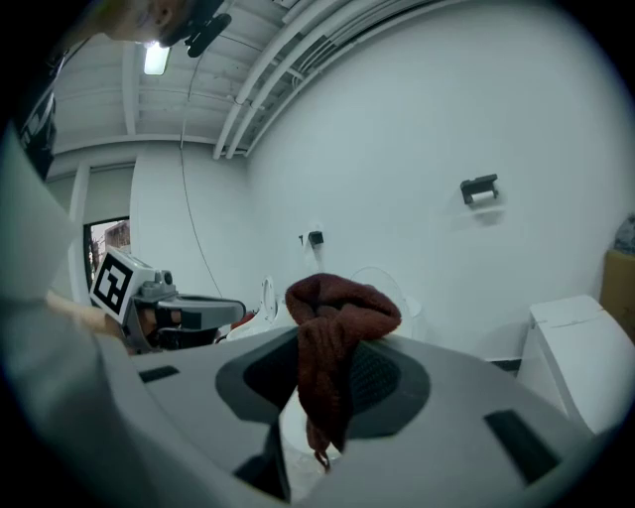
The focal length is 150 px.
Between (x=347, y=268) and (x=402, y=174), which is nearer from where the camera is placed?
(x=402, y=174)

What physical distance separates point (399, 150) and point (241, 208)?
194.7cm

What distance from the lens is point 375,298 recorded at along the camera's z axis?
9.2cm

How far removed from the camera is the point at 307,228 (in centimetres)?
123.6

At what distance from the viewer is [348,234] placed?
103.7 cm

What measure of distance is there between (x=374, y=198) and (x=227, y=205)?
6.008ft

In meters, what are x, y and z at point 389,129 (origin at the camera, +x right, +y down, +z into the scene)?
(0.399, -0.745, 0.704)

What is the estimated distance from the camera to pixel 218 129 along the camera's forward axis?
4.808 feet

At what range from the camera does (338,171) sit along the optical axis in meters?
0.994

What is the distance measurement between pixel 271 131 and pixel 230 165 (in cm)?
81.6

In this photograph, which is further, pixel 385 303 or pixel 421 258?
pixel 421 258

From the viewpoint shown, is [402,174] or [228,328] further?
[228,328]

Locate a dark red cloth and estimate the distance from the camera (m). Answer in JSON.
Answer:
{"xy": [343, 304], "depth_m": 0.098}

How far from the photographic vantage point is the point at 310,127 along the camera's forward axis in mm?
1089

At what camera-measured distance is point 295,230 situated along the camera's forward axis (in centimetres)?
141.6

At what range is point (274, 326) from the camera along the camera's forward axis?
43.97 inches

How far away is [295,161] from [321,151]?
0.339 m

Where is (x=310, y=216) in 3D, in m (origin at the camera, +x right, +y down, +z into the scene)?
(-0.109, -0.315, 1.260)
